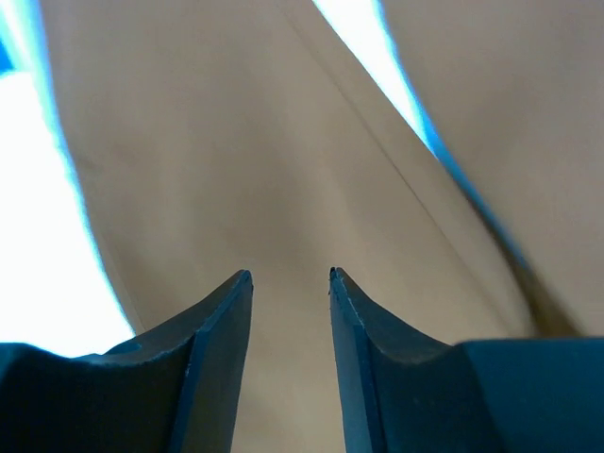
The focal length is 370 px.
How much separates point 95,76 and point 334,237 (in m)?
0.207

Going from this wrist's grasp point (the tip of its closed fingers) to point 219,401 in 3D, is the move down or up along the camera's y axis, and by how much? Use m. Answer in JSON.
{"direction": "down", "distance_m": 0.023}

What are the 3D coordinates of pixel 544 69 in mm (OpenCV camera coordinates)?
(124, -83, 190)

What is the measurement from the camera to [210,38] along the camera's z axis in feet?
0.783

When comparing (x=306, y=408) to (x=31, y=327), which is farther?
(x=31, y=327)

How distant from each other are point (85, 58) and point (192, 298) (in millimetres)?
190

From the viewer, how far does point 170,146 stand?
0.257m

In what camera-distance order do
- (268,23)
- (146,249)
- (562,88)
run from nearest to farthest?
(562,88) < (268,23) < (146,249)

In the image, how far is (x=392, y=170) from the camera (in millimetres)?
219

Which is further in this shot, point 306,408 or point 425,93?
point 306,408

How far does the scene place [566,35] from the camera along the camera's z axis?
0.610 ft

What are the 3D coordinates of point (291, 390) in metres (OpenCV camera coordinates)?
(-0.009, 0.111, 0.257)

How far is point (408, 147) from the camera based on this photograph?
0.215m

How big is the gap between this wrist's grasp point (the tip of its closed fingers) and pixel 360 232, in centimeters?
9.1

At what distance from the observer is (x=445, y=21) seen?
20.0cm

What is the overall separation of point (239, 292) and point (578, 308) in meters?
0.187

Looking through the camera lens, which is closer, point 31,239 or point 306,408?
point 306,408

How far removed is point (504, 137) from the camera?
19.8 cm

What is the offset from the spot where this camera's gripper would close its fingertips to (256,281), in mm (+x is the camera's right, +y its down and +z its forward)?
(-27, 16, 104)

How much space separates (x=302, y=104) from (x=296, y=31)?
4.3cm

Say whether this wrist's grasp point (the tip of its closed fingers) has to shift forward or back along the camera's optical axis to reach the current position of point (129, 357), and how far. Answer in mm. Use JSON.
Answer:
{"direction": "back", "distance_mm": 83}

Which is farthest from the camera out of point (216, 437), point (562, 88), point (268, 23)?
point (268, 23)

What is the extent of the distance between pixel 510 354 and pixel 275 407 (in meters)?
0.260

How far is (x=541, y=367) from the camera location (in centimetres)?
3.2

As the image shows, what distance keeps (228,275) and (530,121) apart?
0.665 feet

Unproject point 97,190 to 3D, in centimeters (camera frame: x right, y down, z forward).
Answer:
(-15.5, -2.9, 27.9)

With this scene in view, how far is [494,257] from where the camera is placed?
209 millimetres
